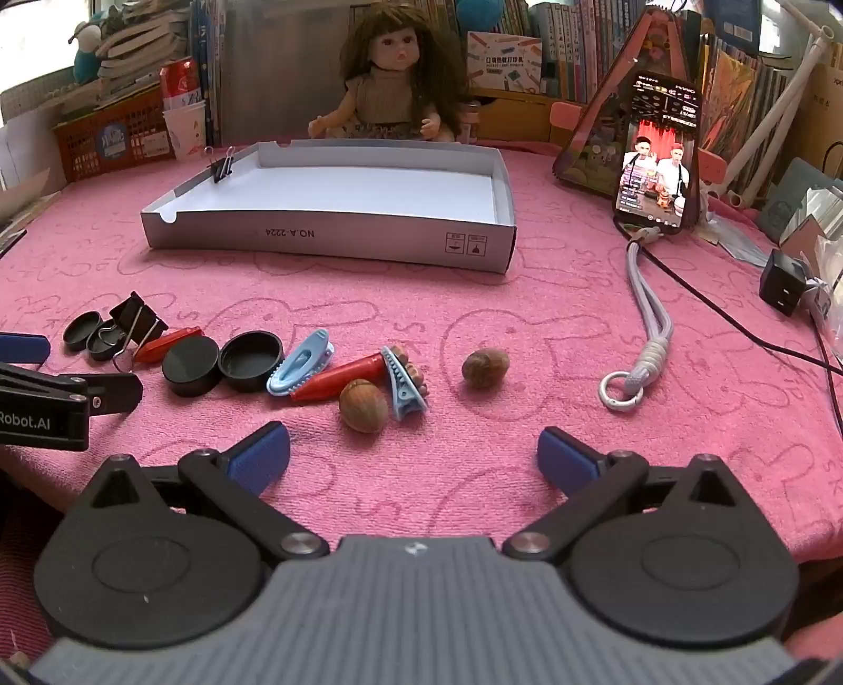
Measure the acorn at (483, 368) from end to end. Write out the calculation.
Real size ≈ 2.2 cm
Edge pixels: (461, 368), (508, 368)
Apparent size = 508 - 461 = 47 px
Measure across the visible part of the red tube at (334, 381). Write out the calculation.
Real size ≈ 4.7 cm
Edge pixels: (289, 398), (385, 364)
Apparent size = √((385 - 289)² + (398 - 364)²) = 102 px
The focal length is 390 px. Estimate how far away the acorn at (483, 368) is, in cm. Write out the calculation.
Depth = focal length · real size / apparent size = 390 · 2.2 / 47 = 18.3 cm
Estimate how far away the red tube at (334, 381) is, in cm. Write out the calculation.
Depth = focal length · real size / apparent size = 390 · 4.7 / 102 = 18.0 cm
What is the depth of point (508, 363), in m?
0.179
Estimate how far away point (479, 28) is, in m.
0.469
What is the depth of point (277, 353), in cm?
18.6
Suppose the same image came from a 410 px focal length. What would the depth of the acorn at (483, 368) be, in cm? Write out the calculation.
Depth = focal length · real size / apparent size = 410 · 2.2 / 47 = 19.2 cm
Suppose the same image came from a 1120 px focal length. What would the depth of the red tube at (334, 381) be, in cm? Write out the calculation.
Depth = focal length · real size / apparent size = 1120 · 4.7 / 102 = 51.6 cm
